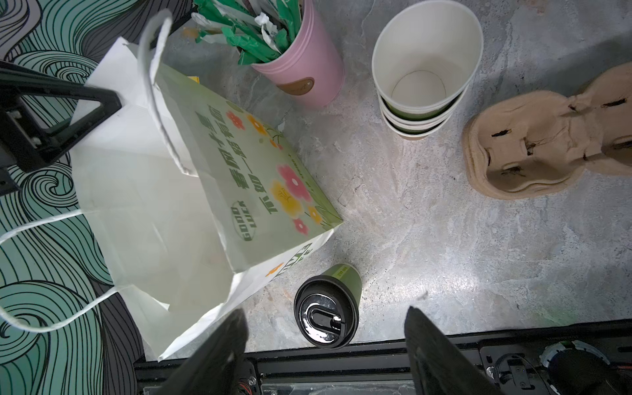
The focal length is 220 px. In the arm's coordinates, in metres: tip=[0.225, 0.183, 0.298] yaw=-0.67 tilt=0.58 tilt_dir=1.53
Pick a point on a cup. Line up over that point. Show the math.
Cup: pixel (429, 45)
Where the gripper would land: (387, 225)
Offset right in the image ≈ 0.053 m
Offset up in the image ≈ 0.190 m
Image right, in the arm's axes = (cos(yaw), sin(yaw)) = (cos(-0.67), sin(-0.67)) = (0.784, -0.621)
Image up, in the arm's axes = (-sin(yaw), cos(yaw)) = (0.621, 0.784)
Move = offset right · image right + offset up · image up = 0.053 · (0.784, -0.621) + 0.190 · (0.621, 0.784) = (0.160, 0.116) m
Target = tip + move = (0.225, 0.183) + (0.160, 0.116) = (0.385, 0.299) m
Distance to move = √(0.160² + 0.116²) = 0.198 m
Lined up before the move (within 0.02 m)? 0.198 ≥ 0.02, so no
